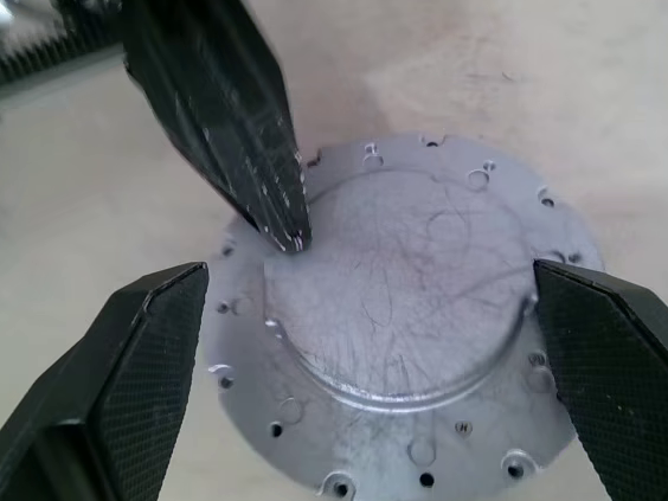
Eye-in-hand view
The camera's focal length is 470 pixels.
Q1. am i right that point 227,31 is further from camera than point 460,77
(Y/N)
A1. N

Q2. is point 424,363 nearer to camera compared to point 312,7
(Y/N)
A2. Y

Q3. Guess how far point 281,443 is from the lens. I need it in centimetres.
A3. 9.3 cm

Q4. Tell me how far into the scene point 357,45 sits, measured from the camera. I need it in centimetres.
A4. 18.0 cm

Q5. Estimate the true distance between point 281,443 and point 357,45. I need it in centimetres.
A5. 14.8 cm

